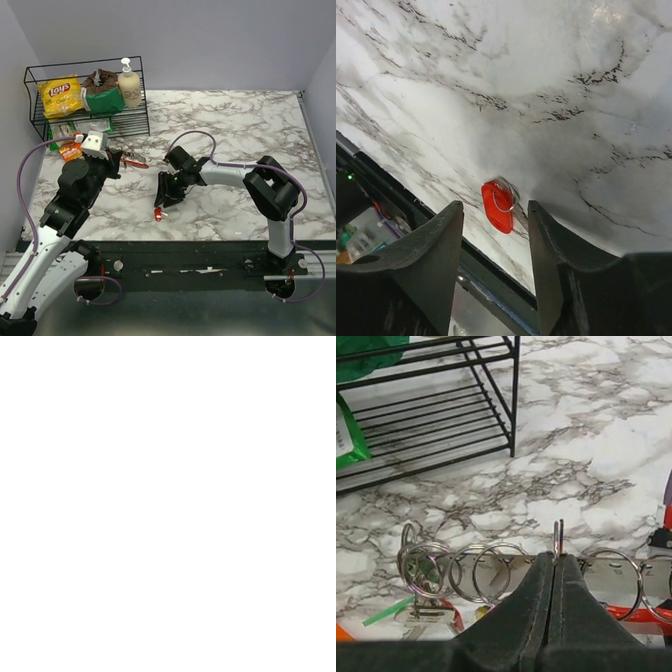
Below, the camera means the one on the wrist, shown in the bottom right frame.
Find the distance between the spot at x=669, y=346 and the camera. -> About 63.2 centimetres
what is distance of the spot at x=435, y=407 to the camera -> About 55.1 centimetres
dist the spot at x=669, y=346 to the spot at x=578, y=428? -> About 22.5 centimetres
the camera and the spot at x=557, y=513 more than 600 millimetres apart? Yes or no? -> No
